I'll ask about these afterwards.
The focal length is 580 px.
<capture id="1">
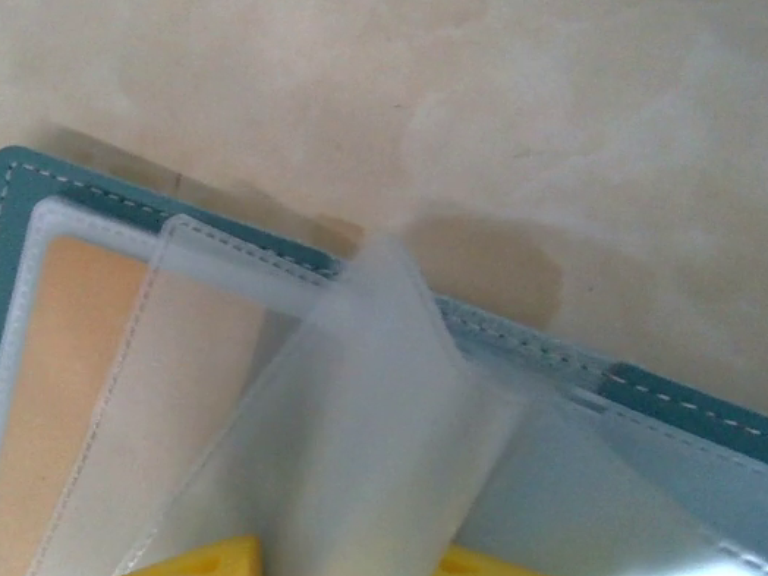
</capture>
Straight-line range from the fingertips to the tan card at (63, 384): 5.7 cm.
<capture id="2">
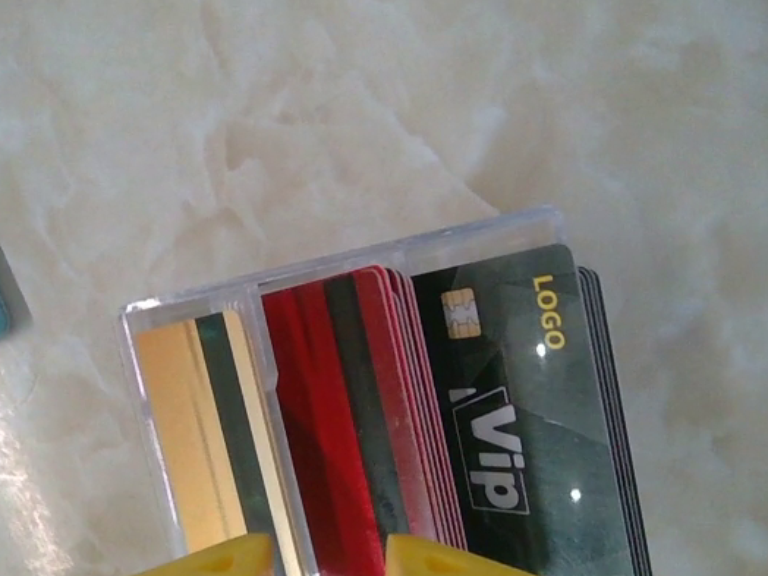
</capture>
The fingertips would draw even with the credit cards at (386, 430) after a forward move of 3.9 cm.
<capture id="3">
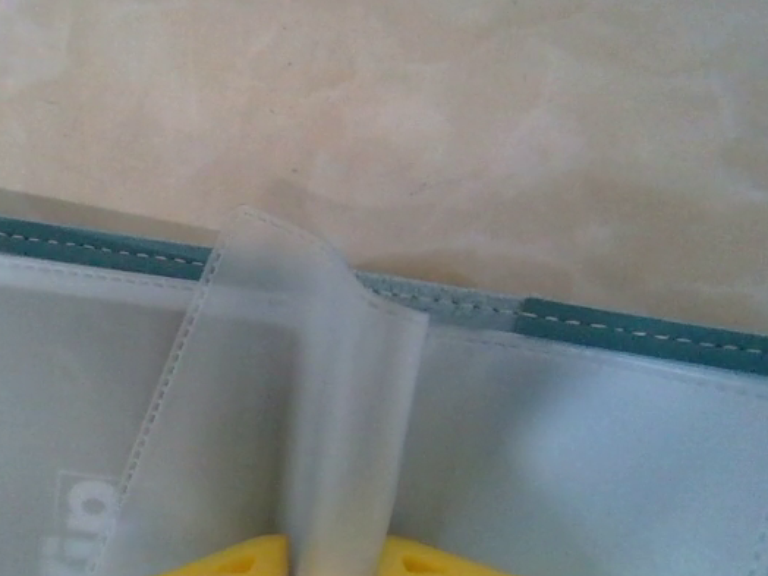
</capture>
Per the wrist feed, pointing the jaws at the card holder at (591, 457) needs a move up.
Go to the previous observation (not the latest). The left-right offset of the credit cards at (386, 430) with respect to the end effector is 1.3 cm to the right.
